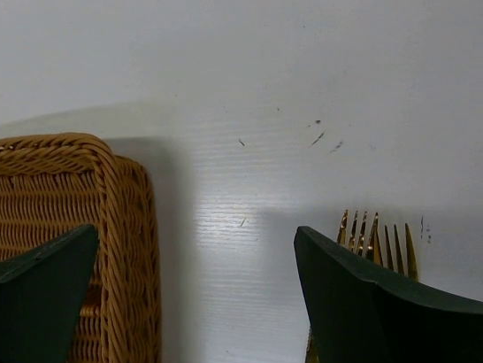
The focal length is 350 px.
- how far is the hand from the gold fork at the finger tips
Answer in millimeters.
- 133 millimeters
